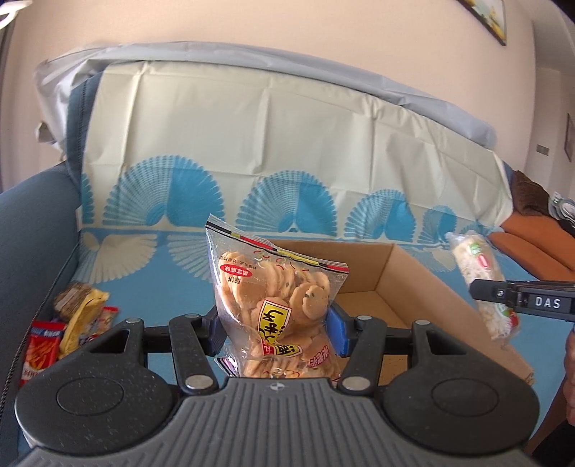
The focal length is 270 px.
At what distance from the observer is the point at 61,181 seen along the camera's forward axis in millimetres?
414

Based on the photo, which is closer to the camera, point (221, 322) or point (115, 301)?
point (221, 322)

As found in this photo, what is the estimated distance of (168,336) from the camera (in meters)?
0.093

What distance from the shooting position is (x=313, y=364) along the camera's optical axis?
12.8cm

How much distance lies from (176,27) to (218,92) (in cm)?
31.3

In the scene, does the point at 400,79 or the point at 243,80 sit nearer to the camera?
the point at 243,80

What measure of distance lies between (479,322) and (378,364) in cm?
31.9

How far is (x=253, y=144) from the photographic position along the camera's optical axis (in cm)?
58.6

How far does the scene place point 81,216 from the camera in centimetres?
44.8

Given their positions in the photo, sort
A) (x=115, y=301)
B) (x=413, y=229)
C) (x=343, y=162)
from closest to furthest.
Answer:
(x=115, y=301) → (x=343, y=162) → (x=413, y=229)

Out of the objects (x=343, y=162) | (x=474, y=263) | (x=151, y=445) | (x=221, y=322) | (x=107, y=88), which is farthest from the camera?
(x=343, y=162)

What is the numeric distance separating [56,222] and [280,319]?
44.8 centimetres

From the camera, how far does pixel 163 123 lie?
0.507m

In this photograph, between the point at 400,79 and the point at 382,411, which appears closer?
the point at 382,411

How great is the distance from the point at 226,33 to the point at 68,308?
0.780 meters

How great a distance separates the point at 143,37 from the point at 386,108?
753 millimetres

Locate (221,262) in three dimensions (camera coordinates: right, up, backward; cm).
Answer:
(-2.8, -1.1, -12.9)

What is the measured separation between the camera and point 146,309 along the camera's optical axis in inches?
14.97

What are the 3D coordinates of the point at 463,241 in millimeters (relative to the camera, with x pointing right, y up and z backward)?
(183, -1, -221)

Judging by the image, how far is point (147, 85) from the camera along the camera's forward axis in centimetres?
47.4

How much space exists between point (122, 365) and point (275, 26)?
889 mm

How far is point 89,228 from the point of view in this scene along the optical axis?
0.474 meters

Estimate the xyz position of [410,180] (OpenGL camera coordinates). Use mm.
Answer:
(415, 189, -764)
